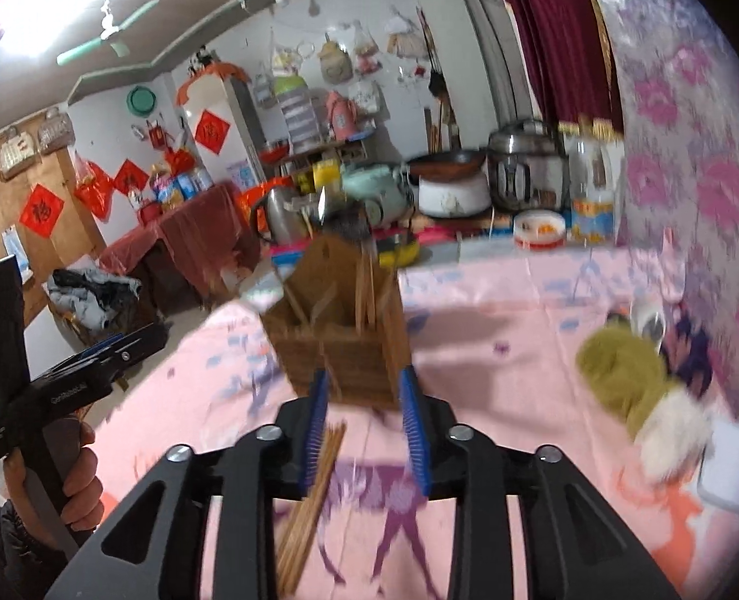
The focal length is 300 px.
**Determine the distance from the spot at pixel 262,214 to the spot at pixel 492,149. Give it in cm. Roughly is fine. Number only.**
84

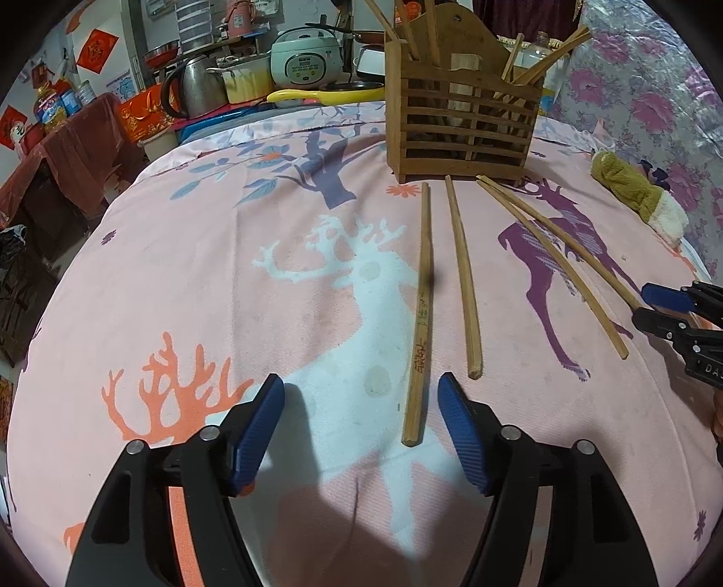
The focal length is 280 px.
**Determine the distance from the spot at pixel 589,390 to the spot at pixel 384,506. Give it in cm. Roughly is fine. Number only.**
13

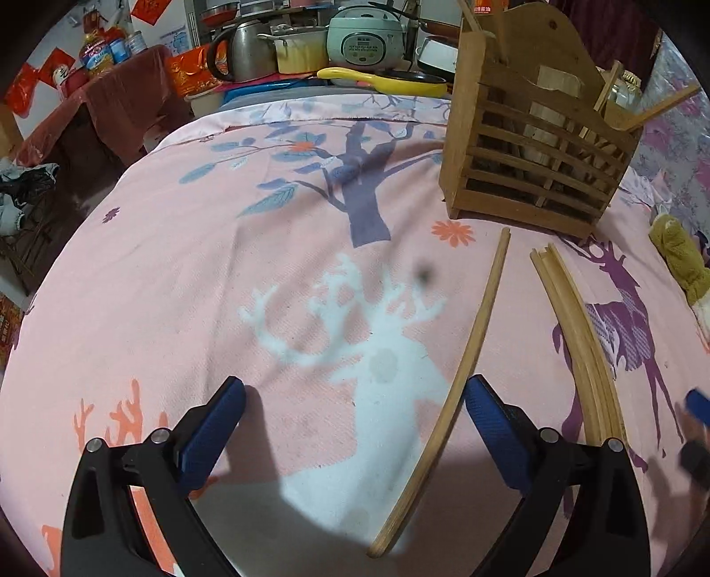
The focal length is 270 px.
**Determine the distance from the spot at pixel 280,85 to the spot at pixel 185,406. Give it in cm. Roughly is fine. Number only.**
79

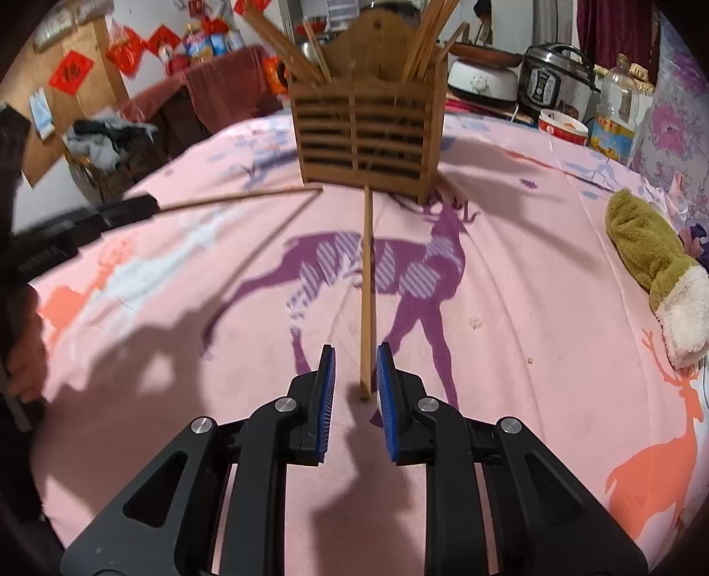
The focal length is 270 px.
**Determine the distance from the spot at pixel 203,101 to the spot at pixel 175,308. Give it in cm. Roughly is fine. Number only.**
173

